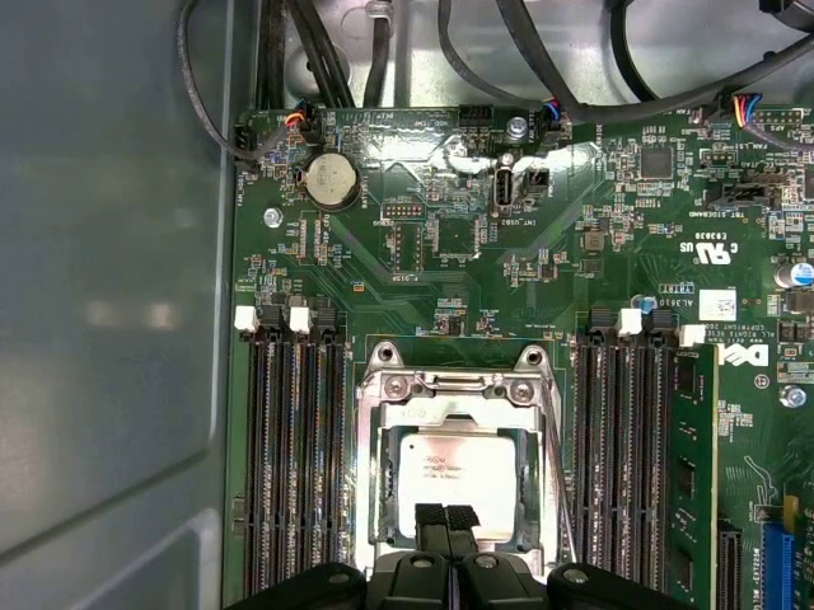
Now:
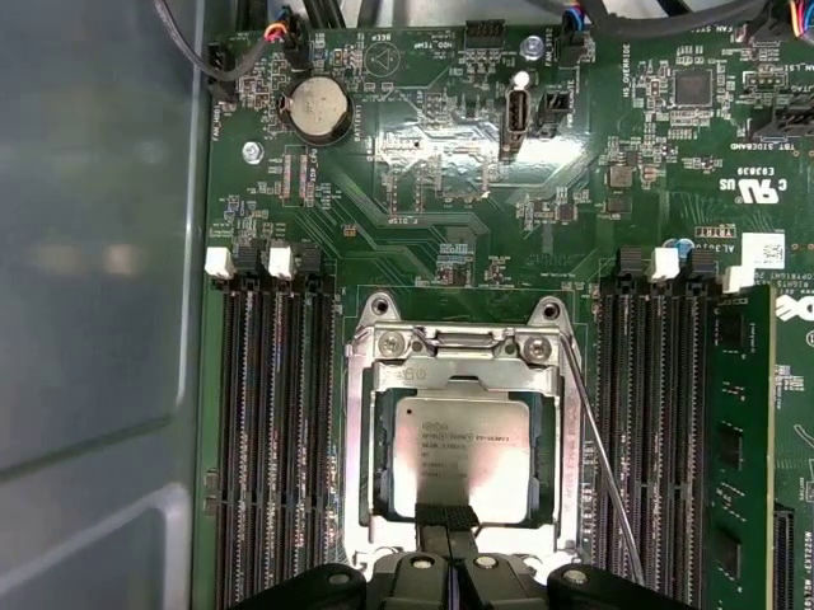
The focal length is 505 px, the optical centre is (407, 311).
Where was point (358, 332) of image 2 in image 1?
[366, 376]
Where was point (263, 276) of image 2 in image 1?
[285, 330]
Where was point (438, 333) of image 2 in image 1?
[436, 378]
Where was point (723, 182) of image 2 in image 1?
[682, 245]
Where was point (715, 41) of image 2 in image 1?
[675, 122]
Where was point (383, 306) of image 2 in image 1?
[388, 353]
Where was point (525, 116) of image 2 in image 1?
[511, 191]
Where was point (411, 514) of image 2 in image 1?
[413, 534]
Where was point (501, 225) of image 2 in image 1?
[491, 282]
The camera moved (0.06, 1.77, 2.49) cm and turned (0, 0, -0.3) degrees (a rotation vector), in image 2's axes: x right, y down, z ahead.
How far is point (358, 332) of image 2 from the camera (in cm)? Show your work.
In image 1: (366, 376)
Lens distortion: small
Without the rotation = (366, 376) rotated by (0, 0, 0.3) degrees = (366, 376)
Shift in y = 376 − 332 = 44 px
Pixels from centre = 376 − 311 = 65 px
Depth = (focal length × move down − pixels from centre × move ahead) ÷ shift = (505 × 1.77 − 65 × 2.49) ÷ 44 = (893.85 − 161.85) ÷ 44 = 732 ÷ 44 = 16.6 cm
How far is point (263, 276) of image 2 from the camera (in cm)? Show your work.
In image 1: (285, 330)
Lens distortion: small
Without the rotation = (285, 330) rotated by (0, 0, 0.3) degrees = (285, 329)
Shift in y = 329 − 276 = 53 px
Pixels from centre = 329 − 311 = 18 px
Depth = (focal length × move down − pixels from centre × move ahead) ÷ shift = (505 × 1.77 − 18 × 2.49) ÷ 53 = (893.85 − 44.82) ÷ 53 = 849.03 ÷ 53 = 16.0 cm
